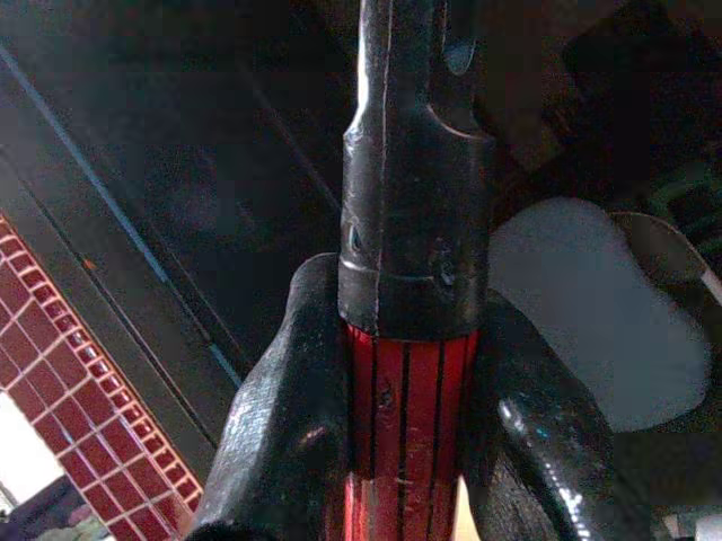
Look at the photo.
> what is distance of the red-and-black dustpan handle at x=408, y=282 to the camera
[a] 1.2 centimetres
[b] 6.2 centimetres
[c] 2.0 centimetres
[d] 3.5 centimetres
b
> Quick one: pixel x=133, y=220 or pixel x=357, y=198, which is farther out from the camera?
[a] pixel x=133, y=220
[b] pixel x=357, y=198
a
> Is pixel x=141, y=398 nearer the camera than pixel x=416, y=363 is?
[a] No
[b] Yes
a
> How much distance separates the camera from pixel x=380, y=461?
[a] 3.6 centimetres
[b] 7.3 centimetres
b
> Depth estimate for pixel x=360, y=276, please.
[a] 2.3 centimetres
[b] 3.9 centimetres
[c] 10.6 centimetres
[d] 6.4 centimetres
d
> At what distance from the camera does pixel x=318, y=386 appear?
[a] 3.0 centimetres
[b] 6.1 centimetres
b
